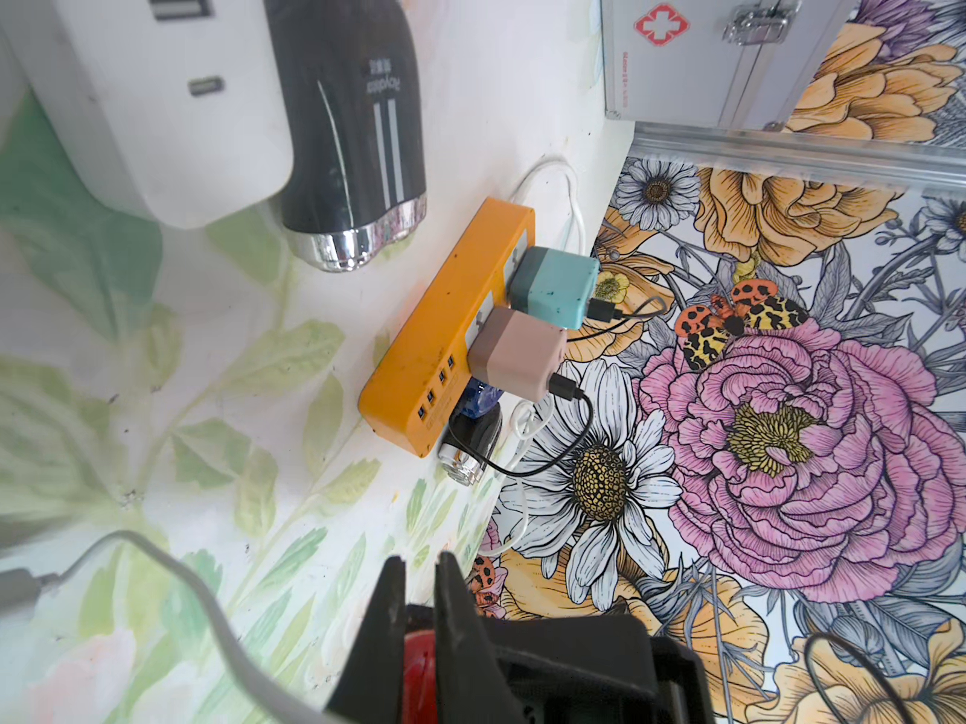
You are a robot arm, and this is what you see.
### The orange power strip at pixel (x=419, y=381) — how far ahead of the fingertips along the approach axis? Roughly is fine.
Around 12 centimeters.

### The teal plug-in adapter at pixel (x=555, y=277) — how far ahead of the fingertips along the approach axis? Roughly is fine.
Around 18 centimeters.

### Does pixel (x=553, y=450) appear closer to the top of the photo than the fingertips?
Yes.

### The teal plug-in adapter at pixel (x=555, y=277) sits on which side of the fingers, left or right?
Right.

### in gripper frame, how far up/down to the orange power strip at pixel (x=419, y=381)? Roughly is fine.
2 centimeters down.

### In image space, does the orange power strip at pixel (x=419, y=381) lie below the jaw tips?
No.

